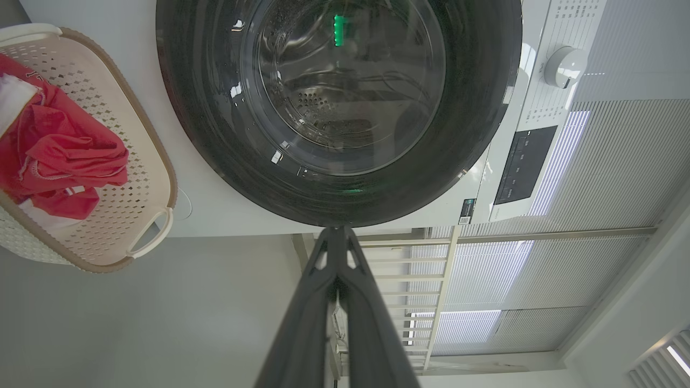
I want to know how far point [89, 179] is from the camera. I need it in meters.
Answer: 0.34 m
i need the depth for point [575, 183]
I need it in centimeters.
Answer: 167 cm
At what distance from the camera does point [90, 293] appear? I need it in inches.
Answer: 18 in
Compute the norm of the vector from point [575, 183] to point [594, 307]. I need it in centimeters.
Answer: 161 cm
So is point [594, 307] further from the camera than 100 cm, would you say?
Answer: yes
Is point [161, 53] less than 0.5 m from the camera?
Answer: yes
